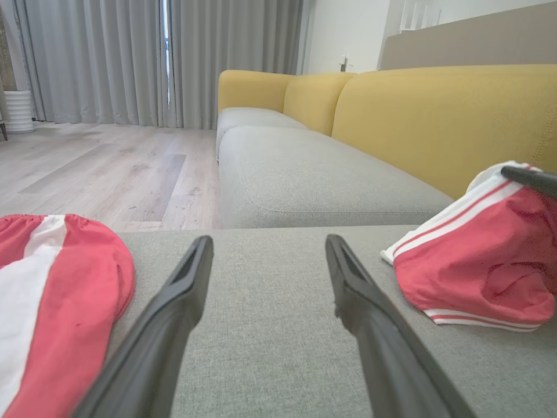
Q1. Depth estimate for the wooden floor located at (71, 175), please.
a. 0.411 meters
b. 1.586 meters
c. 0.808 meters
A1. b

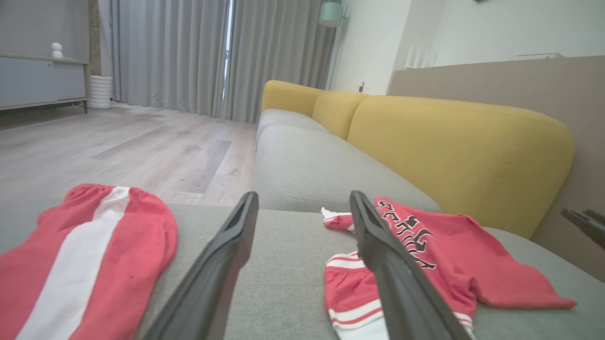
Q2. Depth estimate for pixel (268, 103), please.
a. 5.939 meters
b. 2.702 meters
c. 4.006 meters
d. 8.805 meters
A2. b

